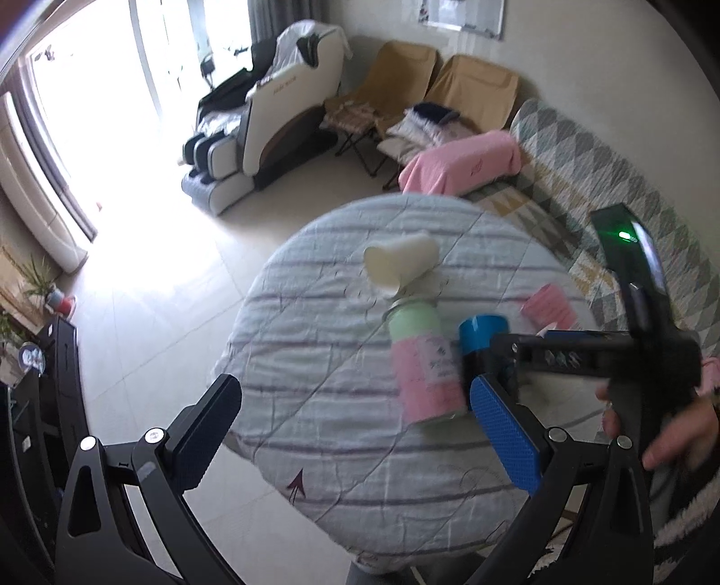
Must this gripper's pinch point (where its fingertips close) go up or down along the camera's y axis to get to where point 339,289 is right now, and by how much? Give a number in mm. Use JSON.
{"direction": "up", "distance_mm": 45}

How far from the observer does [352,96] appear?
64.72 inches

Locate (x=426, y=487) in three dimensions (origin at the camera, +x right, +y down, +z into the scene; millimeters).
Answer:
(78, 206, 239)

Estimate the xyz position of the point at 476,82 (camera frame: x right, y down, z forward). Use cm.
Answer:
(67.0, -116.4, 105.8)

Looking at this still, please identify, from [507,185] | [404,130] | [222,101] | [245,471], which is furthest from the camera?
[222,101]

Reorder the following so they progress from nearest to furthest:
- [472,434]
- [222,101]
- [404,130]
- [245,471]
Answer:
[472,434]
[245,471]
[404,130]
[222,101]

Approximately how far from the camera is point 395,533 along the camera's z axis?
0.693ft

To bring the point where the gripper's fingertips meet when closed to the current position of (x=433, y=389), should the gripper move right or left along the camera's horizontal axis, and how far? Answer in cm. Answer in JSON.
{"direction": "right", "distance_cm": 7.5}

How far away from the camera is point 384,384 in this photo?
308 mm

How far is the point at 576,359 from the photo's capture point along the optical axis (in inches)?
4.67

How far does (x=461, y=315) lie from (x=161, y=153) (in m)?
2.846

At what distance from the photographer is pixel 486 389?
9.5 cm

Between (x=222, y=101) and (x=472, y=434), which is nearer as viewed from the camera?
(x=472, y=434)

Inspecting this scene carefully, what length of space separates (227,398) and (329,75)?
204.6 cm

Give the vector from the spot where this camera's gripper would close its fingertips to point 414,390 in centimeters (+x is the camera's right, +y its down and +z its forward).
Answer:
(5.8, 5.5, 11.8)

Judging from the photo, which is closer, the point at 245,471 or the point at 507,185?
the point at 245,471

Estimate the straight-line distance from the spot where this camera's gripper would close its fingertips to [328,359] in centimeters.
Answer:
20.2

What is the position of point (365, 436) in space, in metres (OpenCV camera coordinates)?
(0.013, 0.152, 0.275)

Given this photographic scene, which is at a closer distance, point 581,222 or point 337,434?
point 337,434

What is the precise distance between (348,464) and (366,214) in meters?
0.380

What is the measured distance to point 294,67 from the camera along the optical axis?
1.206 meters

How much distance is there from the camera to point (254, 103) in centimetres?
114.3

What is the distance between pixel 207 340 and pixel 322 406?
1.052 m

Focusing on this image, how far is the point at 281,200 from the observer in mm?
1621

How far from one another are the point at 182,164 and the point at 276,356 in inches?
102.30

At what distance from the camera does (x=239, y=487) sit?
799mm

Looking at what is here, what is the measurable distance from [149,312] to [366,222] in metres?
1.374
